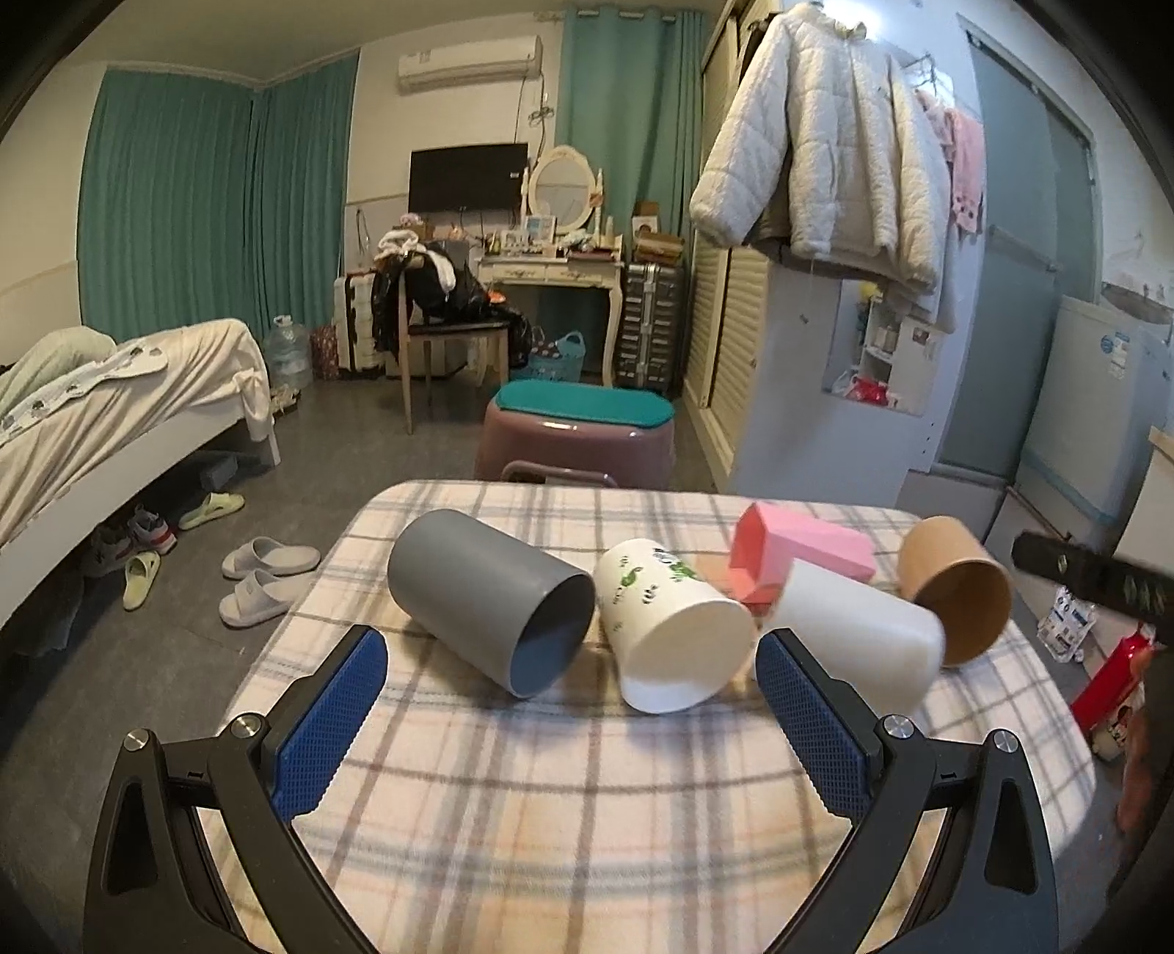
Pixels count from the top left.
- Set the gripper width for the grey cup @ (515, 610): how wide is it (centimetres)? Answer in a sentence.
- The breadth of the grey cup @ (515, 610) is about 6.5 centimeters.
- Give the depth of the grey cup @ (515, 610) relative to the camera. Use centimetres. Answer in a sentence.
- The distance from the camera to the grey cup @ (515, 610) is 19.1 centimeters.
- How far is the white paper cup @ (679, 637) away from the brown paper cup @ (947, 555) (centimetres)? Answer in a sentence.
- In the real scene, the white paper cup @ (679, 637) and the brown paper cup @ (947, 555) are separated by 20.0 centimeters, point to point.
- Compute the real length of the grey cup @ (515, 610). Use centimetres. Answer in a sentence.
- The true length of the grey cup @ (515, 610), not its pixel size, is 11.6 centimeters.
- what is distance of the brown paper cup @ (947, 555) to the camera
Use centimetres. Answer in a sentence.
- Measured from the camera, the brown paper cup @ (947, 555) is 21.6 centimeters away.
